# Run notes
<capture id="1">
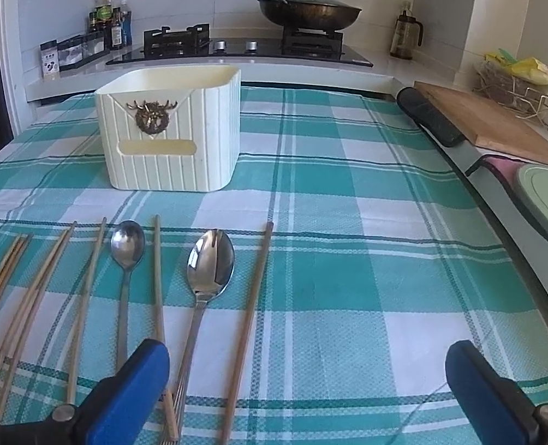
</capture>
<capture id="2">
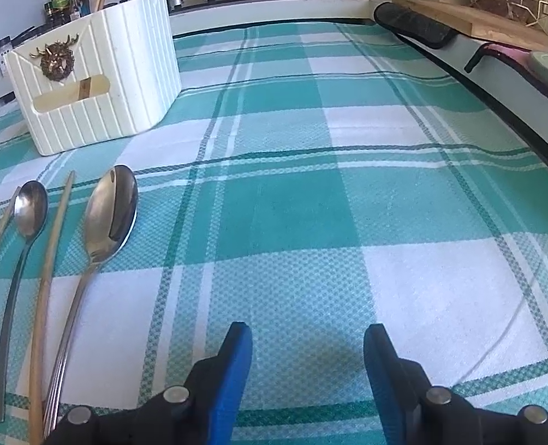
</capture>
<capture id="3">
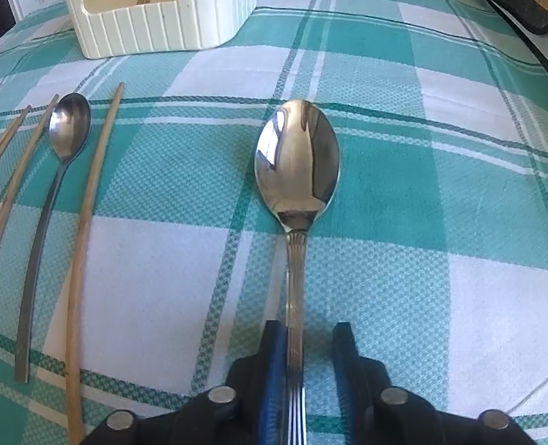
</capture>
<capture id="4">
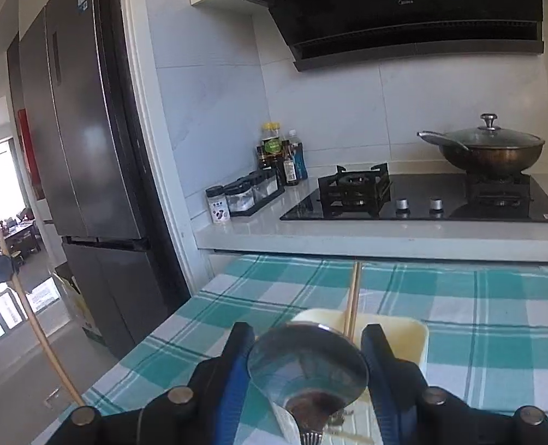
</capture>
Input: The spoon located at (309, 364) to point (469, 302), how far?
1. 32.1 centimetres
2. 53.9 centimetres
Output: 2. 53.9 centimetres
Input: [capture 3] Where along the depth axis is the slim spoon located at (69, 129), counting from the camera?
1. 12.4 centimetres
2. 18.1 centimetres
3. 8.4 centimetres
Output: 2. 18.1 centimetres
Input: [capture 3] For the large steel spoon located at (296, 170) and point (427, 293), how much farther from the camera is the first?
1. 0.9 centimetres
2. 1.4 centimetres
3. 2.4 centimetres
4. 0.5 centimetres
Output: 3. 2.4 centimetres
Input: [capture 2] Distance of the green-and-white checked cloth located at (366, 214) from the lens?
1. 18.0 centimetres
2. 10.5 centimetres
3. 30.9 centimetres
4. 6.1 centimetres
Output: 1. 18.0 centimetres
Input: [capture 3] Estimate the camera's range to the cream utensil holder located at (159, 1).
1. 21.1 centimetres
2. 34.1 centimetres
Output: 1. 21.1 centimetres
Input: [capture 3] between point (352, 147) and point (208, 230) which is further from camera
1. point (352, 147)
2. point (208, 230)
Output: 1. point (352, 147)
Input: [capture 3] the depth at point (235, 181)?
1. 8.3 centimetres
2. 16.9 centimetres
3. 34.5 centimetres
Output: 2. 16.9 centimetres
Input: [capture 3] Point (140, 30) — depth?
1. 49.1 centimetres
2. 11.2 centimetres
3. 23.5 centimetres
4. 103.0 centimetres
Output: 3. 23.5 centimetres
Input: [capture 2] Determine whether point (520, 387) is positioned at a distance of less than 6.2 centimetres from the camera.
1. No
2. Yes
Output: 1. No
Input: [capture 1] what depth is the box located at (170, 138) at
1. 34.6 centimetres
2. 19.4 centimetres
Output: 1. 34.6 centimetres
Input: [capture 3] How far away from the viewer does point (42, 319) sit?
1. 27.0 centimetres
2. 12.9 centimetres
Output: 2. 12.9 centimetres
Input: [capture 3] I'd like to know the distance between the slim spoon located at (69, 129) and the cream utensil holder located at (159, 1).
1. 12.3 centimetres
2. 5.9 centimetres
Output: 1. 12.3 centimetres
